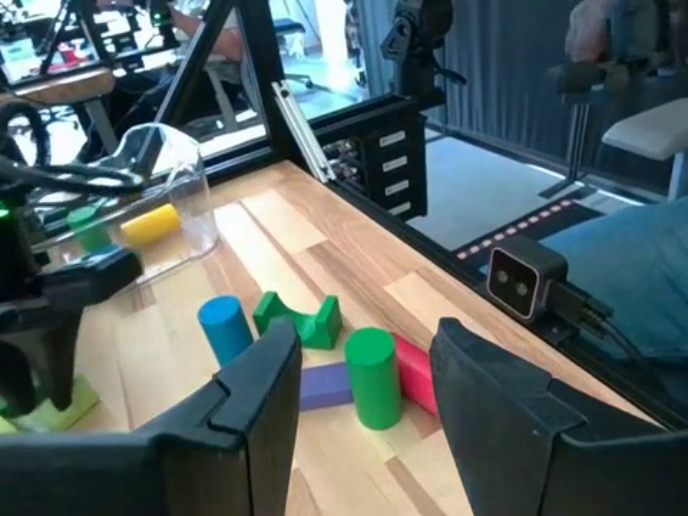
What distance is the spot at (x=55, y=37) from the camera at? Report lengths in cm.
161 centimetres
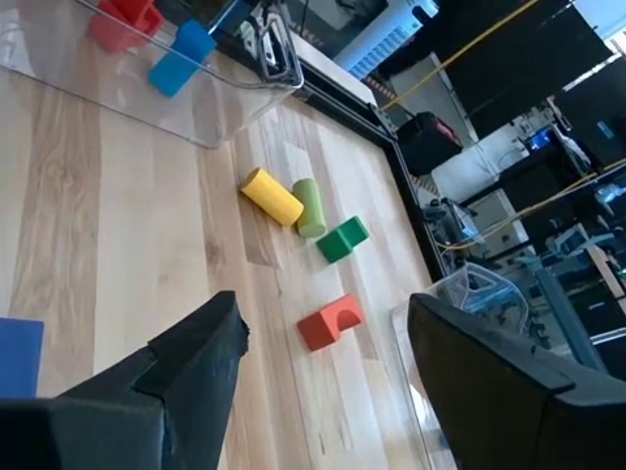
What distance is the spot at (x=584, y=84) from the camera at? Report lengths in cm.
290 centimetres
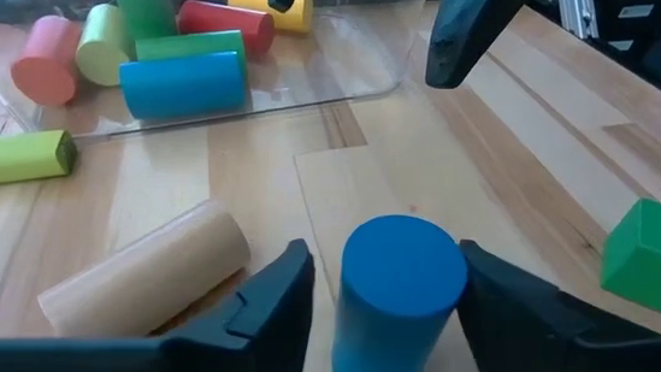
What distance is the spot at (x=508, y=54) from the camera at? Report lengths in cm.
31 centimetres
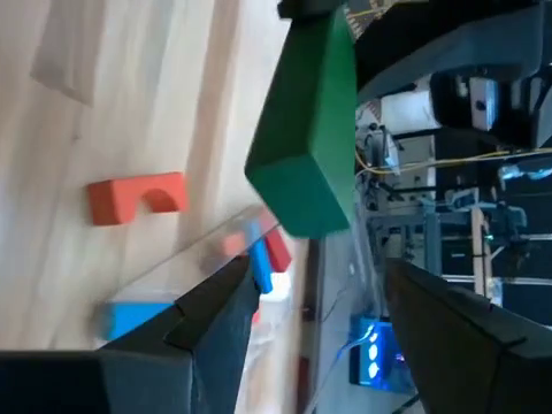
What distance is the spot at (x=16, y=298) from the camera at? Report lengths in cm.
22 centimetres
